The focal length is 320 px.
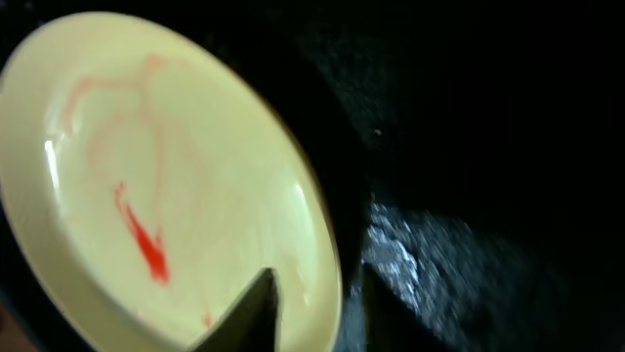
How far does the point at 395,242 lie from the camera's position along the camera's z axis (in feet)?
0.38

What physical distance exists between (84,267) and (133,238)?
50 mm

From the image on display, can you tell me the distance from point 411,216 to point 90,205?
163 mm

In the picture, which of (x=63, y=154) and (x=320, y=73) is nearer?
(x=320, y=73)

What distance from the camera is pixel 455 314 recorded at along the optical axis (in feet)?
0.38

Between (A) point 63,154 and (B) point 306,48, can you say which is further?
(A) point 63,154

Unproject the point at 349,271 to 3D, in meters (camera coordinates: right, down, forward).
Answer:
(0.015, 0.038, 0.124)

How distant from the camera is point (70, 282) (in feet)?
0.60

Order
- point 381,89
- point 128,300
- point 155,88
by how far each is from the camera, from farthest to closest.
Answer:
point 128,300 → point 155,88 → point 381,89

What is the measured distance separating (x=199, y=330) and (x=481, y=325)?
133 millimetres

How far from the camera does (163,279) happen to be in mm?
163

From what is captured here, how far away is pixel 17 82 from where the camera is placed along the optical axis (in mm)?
146

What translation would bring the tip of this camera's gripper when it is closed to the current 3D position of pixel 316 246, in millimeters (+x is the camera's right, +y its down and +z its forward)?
(3, -7, 27)

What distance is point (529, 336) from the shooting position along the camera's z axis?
10.9 cm

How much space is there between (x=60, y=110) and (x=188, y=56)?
0.09 meters

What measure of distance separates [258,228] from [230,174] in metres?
0.03

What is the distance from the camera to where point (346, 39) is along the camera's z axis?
0.10m

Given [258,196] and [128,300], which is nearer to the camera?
[258,196]

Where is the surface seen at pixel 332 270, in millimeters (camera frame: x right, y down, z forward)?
(9, 36, 121)

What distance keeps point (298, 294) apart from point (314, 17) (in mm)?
106

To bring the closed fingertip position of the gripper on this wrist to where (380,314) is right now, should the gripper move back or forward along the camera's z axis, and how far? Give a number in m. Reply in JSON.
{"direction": "back", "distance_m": 0.028}

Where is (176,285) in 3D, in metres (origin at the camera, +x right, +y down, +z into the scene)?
(-0.068, 0.056, 0.161)

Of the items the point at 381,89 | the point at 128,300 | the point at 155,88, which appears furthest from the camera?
the point at 128,300

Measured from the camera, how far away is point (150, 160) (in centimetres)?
14.3

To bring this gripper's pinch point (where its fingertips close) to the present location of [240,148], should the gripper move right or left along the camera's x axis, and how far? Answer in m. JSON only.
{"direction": "left", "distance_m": 0.027}

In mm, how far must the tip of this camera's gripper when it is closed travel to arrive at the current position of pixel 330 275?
29

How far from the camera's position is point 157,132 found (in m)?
0.14
